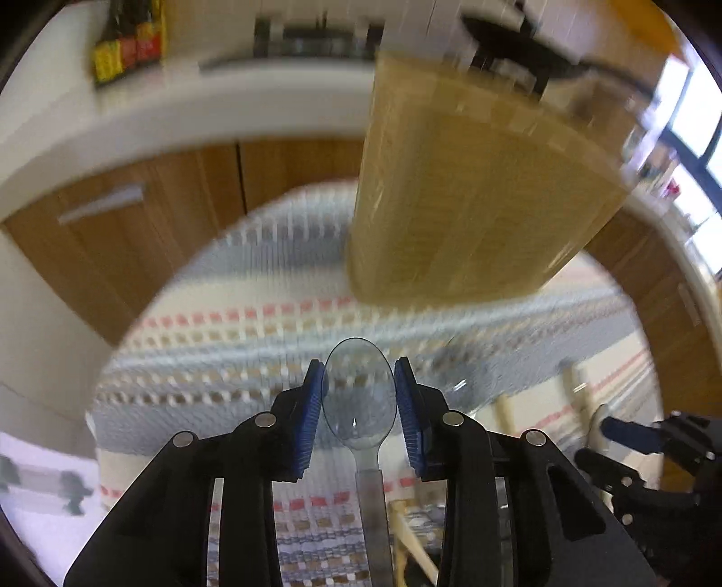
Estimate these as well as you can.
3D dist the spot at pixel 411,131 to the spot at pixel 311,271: 134 mm
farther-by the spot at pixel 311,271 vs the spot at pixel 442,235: 64 mm
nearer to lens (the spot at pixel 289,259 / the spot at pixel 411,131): The spot at pixel 411,131
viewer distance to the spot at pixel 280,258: 204 mm
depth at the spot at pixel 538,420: 166 mm
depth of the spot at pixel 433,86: 70 mm
